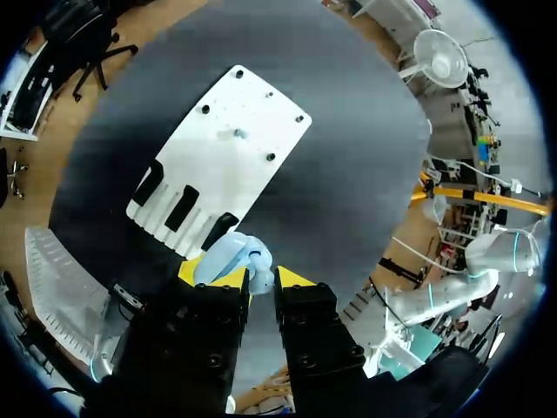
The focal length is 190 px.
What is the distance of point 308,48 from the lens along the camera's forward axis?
267mm

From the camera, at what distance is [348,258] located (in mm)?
336

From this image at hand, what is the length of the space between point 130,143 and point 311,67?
34.1 centimetres

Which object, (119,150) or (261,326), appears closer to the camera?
(119,150)

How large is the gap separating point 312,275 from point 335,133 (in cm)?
26.3

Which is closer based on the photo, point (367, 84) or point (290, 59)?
point (290, 59)

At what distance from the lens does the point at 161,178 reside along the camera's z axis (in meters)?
0.222

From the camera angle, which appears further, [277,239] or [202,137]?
[277,239]

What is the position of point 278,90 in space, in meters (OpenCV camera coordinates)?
(0.016, -0.186, 0.264)

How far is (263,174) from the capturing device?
269mm

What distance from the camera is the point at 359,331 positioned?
1.363 ft

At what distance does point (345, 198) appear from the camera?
0.317 meters

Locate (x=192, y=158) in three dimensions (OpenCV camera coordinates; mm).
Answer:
(-107, -62, 241)

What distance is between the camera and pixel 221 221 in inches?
9.36

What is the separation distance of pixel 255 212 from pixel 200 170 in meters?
0.102

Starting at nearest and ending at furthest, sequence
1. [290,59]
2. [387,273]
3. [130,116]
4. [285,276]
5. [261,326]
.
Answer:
[285,276], [130,116], [290,59], [261,326], [387,273]

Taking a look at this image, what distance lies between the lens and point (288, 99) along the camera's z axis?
0.265 metres

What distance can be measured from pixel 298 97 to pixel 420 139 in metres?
0.405

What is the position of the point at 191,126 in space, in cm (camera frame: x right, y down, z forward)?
(-11.2, -11.0, 23.4)

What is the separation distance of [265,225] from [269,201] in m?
0.038

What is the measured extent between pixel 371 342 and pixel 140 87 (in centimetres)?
78.8

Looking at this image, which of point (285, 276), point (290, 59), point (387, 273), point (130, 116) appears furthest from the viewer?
point (387, 273)

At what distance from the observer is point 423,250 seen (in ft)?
4.785
